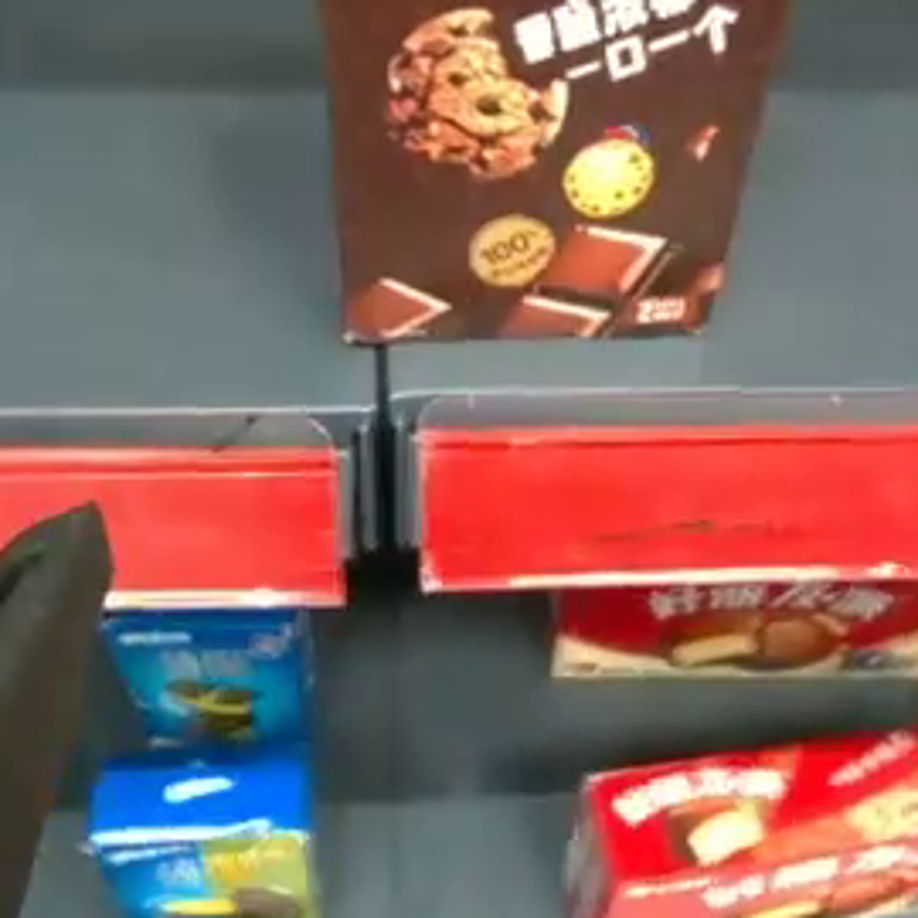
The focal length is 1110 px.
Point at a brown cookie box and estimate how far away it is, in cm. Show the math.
Location: (549, 141)
Edge pixels: (334, 158), (749, 158)
Size in the image = 749 − 334 = 415 px
Actual size ≈ 9.6 cm
Depth = focal length × actual size / size in the image = 1110 × 9.6 / 415 = 25.7 cm
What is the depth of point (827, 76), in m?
0.36
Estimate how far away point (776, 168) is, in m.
0.33
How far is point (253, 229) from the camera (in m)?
0.31
